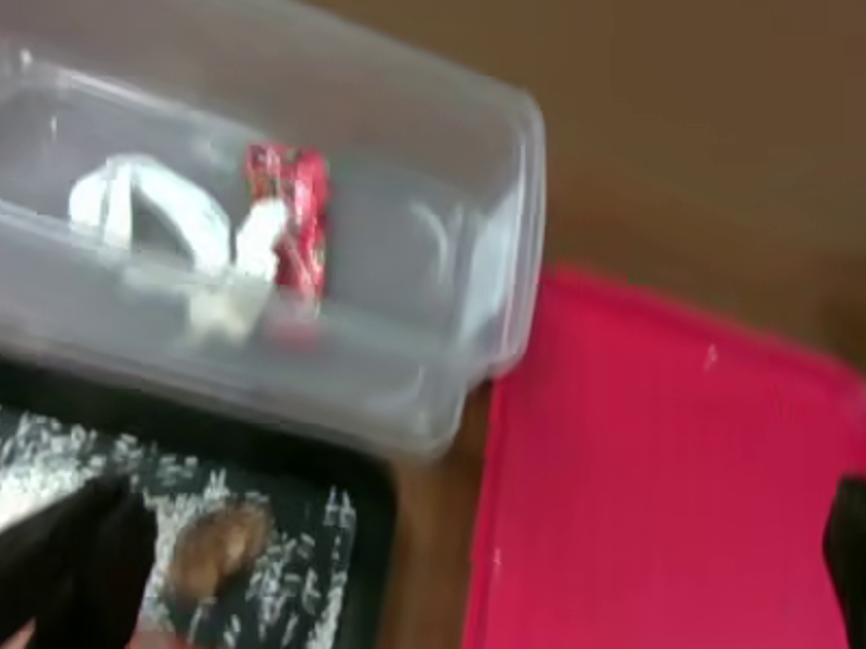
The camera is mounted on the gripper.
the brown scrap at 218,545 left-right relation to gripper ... Left.
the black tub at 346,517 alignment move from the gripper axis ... Left 6.7 centimeters, down 18.2 centimeters.
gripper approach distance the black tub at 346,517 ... 17.3 centimeters.
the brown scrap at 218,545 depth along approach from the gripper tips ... 13.6 centimeters.
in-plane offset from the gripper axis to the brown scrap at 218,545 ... Left 11.1 centimeters, down 16.0 centimeters.
